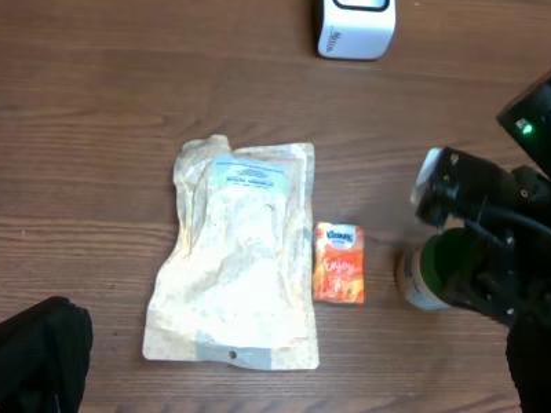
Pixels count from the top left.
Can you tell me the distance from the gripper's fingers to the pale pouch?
about 0.329 meters
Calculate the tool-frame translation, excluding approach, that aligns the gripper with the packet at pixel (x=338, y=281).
right: 0.041 meters; down: 0.217 meters
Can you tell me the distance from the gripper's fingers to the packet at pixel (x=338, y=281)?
about 0.347 meters
